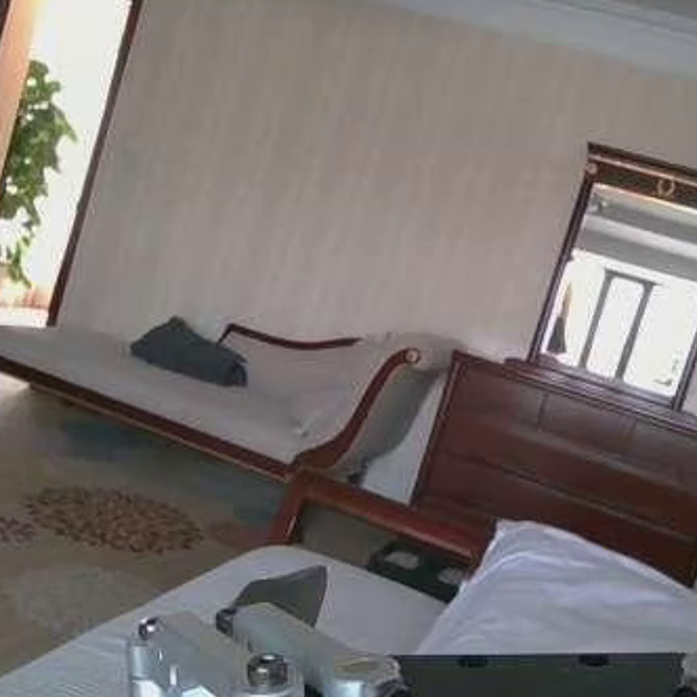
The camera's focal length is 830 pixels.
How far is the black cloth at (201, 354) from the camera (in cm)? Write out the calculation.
Physical size ≈ 46.4 cm
Edges: (146, 333), (246, 371)
Apparent size = √((246 - 146)² + (371 - 333)²) = 107 px
Distance = focal length × physical size / apparent size = 830 × 46.4 / 107 = 359.9 cm
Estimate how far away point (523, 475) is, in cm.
325.4
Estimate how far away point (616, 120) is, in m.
3.586
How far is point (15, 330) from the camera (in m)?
3.464
